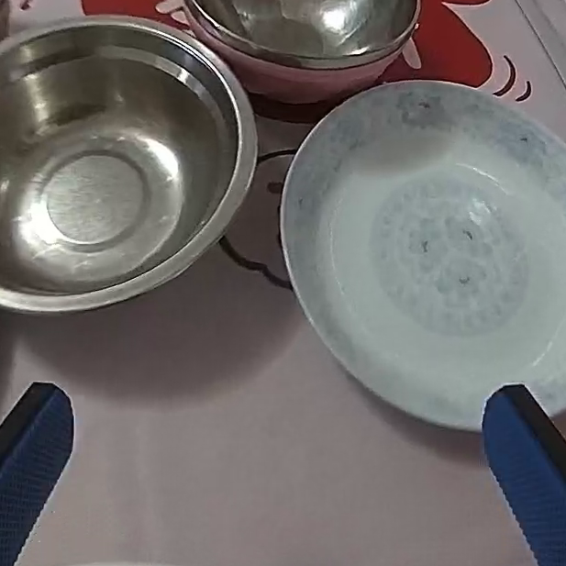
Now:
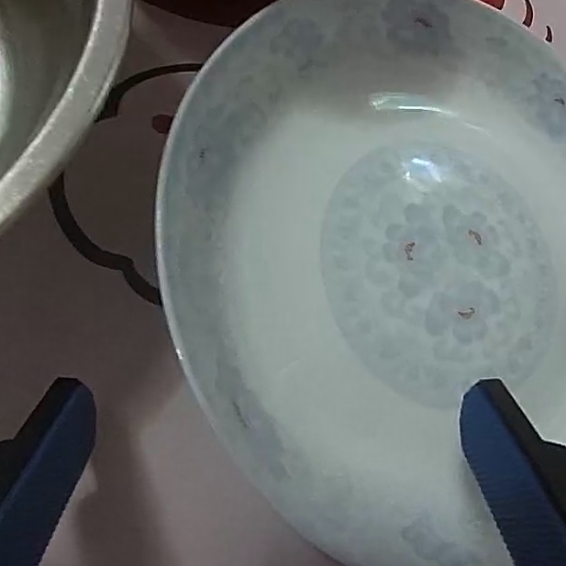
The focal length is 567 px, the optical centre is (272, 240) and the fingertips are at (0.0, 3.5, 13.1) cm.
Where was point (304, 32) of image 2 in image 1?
[350, 125]
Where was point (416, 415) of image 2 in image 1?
[434, 337]
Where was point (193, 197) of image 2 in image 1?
[298, 226]
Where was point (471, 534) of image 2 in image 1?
[471, 400]
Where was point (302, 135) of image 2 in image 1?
[355, 185]
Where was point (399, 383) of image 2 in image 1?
[422, 320]
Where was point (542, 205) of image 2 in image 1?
[514, 208]
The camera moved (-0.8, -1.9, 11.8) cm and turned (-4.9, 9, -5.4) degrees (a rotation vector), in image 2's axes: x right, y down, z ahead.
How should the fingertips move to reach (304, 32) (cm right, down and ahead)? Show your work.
Match in image 1: (350, 125)
Lens distortion: too large to triangulate
Depth by eye ≈ 14.9 cm
Right of the camera ≈ 0.9 cm
Down from the camera ≈ -5.8 cm
From the fingertips = (right, down, depth) - fingertips = (0.9, -5.8, 14.9) - (0.0, 3.5, 13.1) = (0.9, -9.3, 1.8) cm
Between the fingers? no
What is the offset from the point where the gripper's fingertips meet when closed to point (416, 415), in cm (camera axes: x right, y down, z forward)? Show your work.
Match in image 1: (434, 337)
Lens distortion: large, but it has little effect on this depth
With the camera's turn undone = (434, 337) rotated by (4.9, -9, 5.4) degrees = (333, 296)
Disparity in y = 296 - 415 = -119 px
Pixels from centre = 296 - 240 = 56 px
Depth = (focal length * move down - pixels from centre * move ahead) / disparity = (567 * (-1.9) - 56 * 11.8) / (-119) = (-1077.3 - 660.8) / (-119) = -1738.1 / (-119) = 14.6 cm
Right of the camera ≈ 3.9 cm
Down from the camera ≈ 4.8 cm
From the fingertips = (right, down, depth) - fingertips = (3.9, 4.8, 14.6) - (0.0, 3.5, 13.1) = (3.9, 1.3, 1.5) cm
Between the fingers? maybe
